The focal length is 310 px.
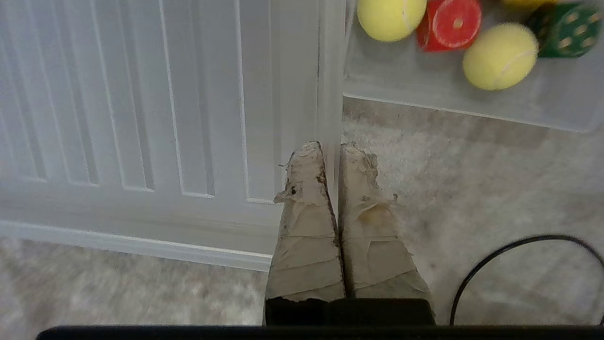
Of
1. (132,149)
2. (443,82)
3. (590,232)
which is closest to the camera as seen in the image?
(132,149)

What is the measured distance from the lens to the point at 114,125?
0.912ft

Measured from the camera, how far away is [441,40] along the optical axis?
30.9cm

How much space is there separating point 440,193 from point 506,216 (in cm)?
10.3

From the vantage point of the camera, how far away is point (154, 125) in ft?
0.900

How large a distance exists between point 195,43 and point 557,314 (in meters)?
0.619

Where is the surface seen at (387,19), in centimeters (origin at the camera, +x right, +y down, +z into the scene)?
(8.3, -14.6, 29.5)

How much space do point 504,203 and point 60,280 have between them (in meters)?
0.653

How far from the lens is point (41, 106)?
275 mm

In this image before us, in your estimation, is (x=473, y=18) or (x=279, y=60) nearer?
(x=279, y=60)

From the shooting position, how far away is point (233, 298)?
0.460 meters

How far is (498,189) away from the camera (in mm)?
405

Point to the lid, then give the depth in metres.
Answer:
(141,117), 0.274 metres

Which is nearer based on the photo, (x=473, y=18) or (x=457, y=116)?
(x=473, y=18)

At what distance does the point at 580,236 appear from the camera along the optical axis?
16.67 inches

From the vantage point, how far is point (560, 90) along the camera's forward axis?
0.364 meters

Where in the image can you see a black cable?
(467, 278)

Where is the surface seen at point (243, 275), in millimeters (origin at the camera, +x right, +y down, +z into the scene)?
(-85, 155, 448)

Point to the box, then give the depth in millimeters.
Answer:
(401, 78), 362 millimeters
